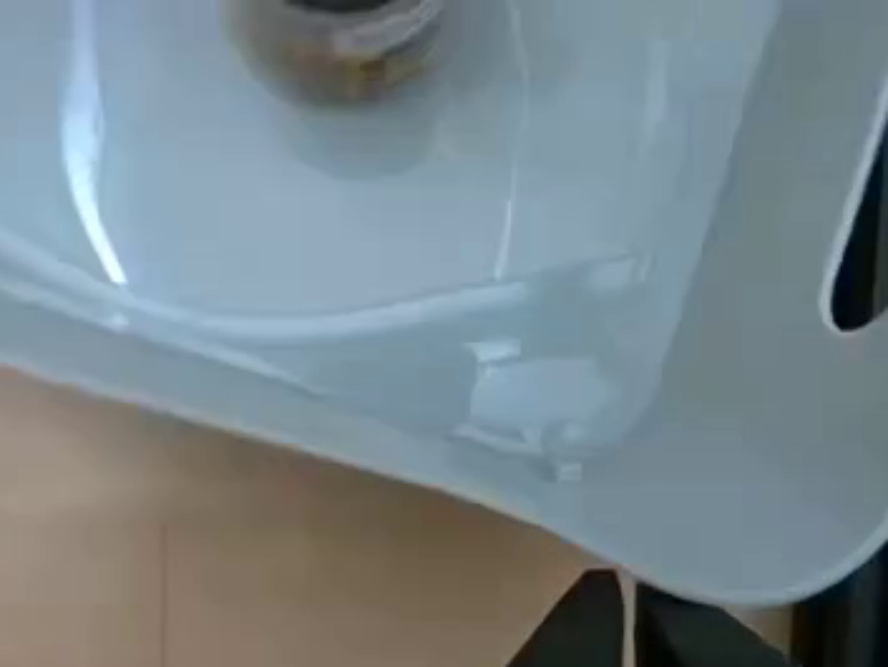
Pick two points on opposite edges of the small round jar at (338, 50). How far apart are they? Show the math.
Real size: about 3.2 cm
Edges: (252, 50), (431, 50)
Size in pixels = 431 - 252 = 179 px
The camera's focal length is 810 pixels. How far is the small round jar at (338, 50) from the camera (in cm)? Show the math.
Distance = focal length * real size / size in pixels = 810 * 3.2 / 179 = 14.5 cm
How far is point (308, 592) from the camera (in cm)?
16.1
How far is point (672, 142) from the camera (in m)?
0.162
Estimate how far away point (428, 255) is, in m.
0.156
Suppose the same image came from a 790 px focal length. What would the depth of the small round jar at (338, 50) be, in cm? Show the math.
Distance = focal length * real size / size in pixels = 790 * 3.2 / 179 = 14.1 cm
